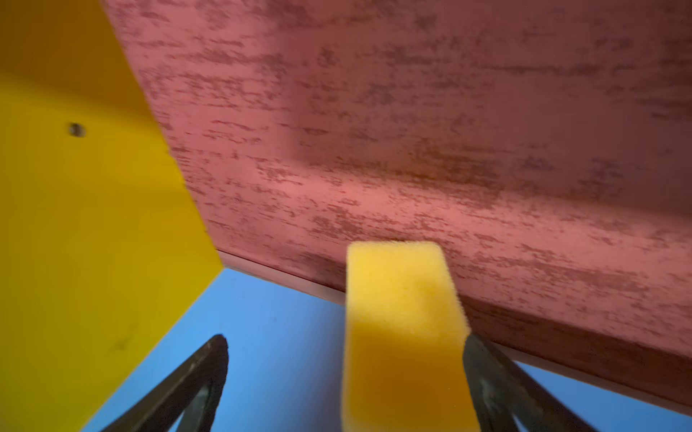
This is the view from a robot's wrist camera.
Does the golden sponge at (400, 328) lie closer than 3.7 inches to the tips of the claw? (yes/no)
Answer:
yes
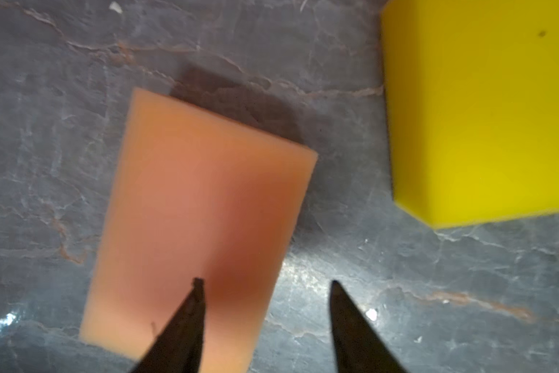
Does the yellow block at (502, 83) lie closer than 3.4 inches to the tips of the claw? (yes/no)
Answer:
no
